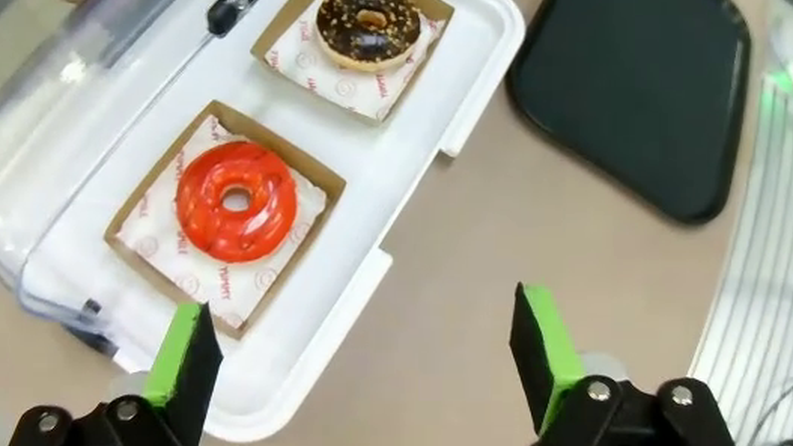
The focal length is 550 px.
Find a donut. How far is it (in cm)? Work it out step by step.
Pixel: (233, 237)
Opposite edges: (236, 142), (236, 262)
Span in pixels = 262 - 142 = 120 px
Physical span ≈ 9.0 cm
Depth = focal length * physical span / span in pixels = 550 * 9.0 / 120 = 41.2 cm
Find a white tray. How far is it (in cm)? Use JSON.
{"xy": [273, 365], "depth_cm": 37.5}
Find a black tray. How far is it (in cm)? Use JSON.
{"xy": [631, 67], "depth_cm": 50.5}
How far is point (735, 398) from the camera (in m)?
0.467
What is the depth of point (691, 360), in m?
0.386
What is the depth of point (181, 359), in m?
0.111
